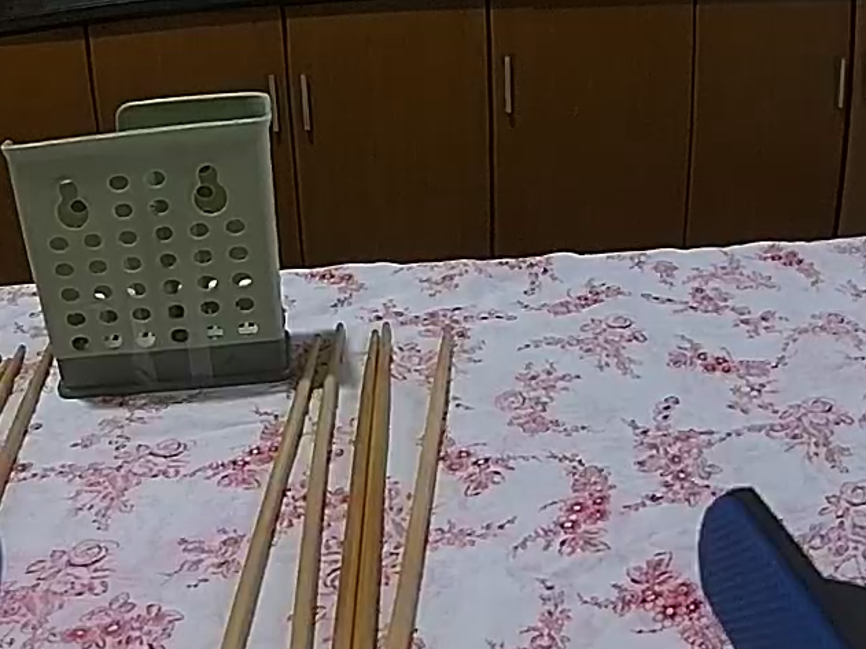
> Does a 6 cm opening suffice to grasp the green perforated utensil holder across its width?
no
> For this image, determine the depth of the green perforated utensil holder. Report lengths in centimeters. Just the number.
40.7
